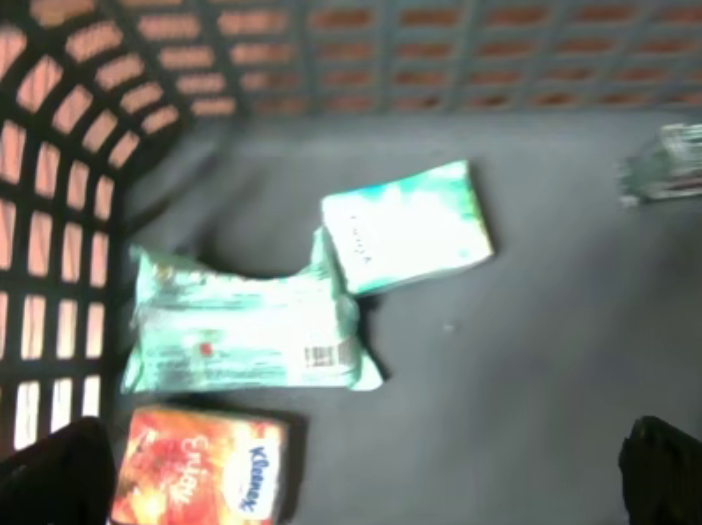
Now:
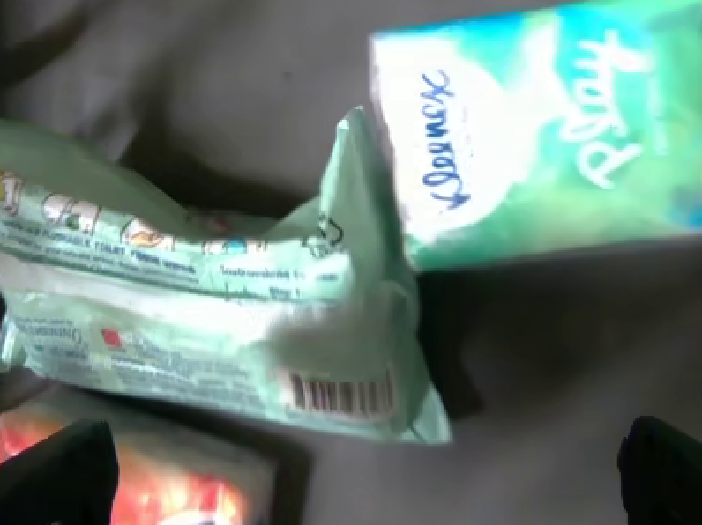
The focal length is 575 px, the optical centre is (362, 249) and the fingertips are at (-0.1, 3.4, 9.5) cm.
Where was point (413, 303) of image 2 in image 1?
[355, 308]
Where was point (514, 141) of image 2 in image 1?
[388, 233]
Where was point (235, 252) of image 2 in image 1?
[282, 283]
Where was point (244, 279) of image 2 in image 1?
[283, 297]
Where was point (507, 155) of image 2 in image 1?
[386, 239]
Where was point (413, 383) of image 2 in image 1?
[359, 347]
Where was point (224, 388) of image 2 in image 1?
[267, 366]
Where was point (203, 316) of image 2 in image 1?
[262, 321]
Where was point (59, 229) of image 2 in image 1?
[192, 288]
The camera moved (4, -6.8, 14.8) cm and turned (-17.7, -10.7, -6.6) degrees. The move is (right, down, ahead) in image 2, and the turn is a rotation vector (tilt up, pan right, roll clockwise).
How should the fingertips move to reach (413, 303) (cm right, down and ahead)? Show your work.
In image 1: (355, 308)
Lens distortion: small
Corrected for the turn = (355, 308) rotated by (17.7, 10.7, 6.6) degrees = (468, 133)
Parallax in y = 133 - 303 = -170 px
Pixels from centre = 133 - 249 = -116 px
Depth = (focal length × move down - pixels from centre × move ahead) / parallax = (575 × (-6.8) - (-116) × 14.8) / (-170) = (-3910 - (-1716.8)) / (-170) = -2193.2 / (-170) = 12.9 cm
Right of the camera = (x - centre x) × depth / focal length = (413 - 362) × 12.9 / 575 = 1.1 cm
Down from the camera = (y - centre y) × depth / focal length = (303 - 249) × 12.9 / 575 = 1.2 cm
From the fingertips = (right, down, depth) - fingertips = (1.1, 1.2, 12.9) - (-0.1, 3.4, 9.5) = (1.2, -2.2, 3.4) cm
Between the fingers? no
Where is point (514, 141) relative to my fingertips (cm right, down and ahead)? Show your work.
In image 1: (388, 233)
Lens distortion: small
Corrected for the turn = (388, 233) rotated by (17.7, 10.7, 6.6) degrees = (516, 55)
Parallax in y = 55 - 141 = -86 px
Pixels from centre = 55 - 249 = -194 px
Depth = (focal length × move down - pixels from centre × move ahead) / parallax = (575 × (-6.8) - (-194) × 14.8) / (-86) = (-3910 - (-2871.2)) / (-86) = -1038.8 / (-86) = 12.1 cm
Right of the camera = (x - centre x) × depth / focal length = (514 - 362) × 12.1 / 575 = 3.2 cm
Down from the camera = (y - centre y) × depth / focal length = (141 - 249) × 12.1 / 575 = -2.3 cm
From the fingertips = (right, down, depth) - fingertips = (3.2, -2.3, 12.1) - (-0.1, 3.4, 9.5) = (3.3, -5.7, 2.6) cm
Between the fingers? no
